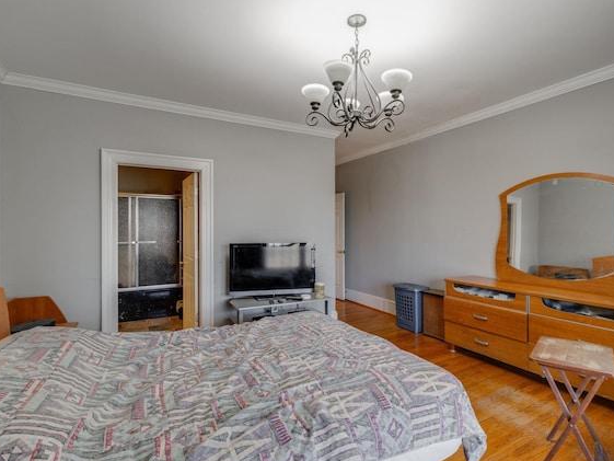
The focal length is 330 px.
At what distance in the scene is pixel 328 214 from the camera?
4507mm

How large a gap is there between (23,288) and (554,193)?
5036mm

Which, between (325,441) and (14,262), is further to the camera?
(14,262)

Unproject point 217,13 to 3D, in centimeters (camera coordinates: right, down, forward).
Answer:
(-56, -136, 212)

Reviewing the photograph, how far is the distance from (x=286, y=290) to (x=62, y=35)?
295 cm

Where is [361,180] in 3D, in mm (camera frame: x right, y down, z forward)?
(981, -893, 5848)

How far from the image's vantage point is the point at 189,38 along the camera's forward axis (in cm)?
240

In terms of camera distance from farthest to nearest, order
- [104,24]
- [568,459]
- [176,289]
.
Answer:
[176,289] → [104,24] → [568,459]

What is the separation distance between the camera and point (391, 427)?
128cm

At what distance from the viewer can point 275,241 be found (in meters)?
4.16

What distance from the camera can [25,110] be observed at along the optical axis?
310 centimetres

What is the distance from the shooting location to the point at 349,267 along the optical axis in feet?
20.4

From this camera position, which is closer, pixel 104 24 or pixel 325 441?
pixel 325 441

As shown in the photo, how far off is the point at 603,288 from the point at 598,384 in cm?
153

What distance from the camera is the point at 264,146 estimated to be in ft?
13.5

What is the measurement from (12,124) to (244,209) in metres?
2.18

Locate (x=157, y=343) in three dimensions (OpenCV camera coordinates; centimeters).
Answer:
(-91, 69, 207)

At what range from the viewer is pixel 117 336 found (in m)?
2.13

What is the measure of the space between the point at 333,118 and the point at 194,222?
81.7 inches

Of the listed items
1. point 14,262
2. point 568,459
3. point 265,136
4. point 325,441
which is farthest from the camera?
point 265,136

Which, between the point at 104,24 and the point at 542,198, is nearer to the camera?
the point at 104,24

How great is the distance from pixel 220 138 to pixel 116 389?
9.67ft

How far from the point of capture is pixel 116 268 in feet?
11.2
